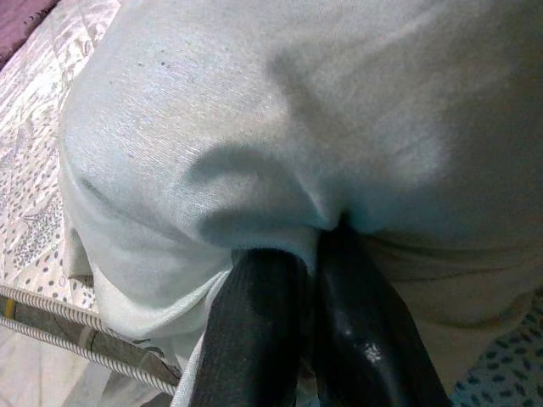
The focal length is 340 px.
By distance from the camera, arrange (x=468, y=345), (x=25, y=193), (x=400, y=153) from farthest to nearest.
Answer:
(x=25, y=193) > (x=468, y=345) > (x=400, y=153)

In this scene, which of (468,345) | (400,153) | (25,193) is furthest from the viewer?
(25,193)

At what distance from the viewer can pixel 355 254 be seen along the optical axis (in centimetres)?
6.6

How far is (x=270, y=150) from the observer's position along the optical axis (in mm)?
61

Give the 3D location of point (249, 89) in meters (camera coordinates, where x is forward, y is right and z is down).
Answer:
(0.066, -0.005, -0.021)

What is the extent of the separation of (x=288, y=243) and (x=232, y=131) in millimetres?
24

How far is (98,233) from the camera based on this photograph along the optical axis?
11.3 centimetres

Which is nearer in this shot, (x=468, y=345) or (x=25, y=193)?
(x=468, y=345)

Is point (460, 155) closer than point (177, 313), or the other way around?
point (460, 155)

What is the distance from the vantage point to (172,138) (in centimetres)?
6.9

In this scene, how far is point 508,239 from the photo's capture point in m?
0.084

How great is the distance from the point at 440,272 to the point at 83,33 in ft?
2.816

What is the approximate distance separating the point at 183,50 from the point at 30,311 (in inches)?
14.72

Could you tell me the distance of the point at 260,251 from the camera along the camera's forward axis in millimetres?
67

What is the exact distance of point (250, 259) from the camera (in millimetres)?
66

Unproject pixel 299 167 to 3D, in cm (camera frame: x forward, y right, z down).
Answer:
(6.1, 0.5, -0.6)

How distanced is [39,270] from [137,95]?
37.3 centimetres

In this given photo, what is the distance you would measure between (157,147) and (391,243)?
0.192 feet

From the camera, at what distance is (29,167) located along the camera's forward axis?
0.510 metres

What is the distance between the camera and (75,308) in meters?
0.312

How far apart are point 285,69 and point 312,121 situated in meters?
0.013

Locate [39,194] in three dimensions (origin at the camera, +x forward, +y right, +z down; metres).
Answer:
(0.451, -0.305, -0.007)

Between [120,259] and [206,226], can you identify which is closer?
[206,226]
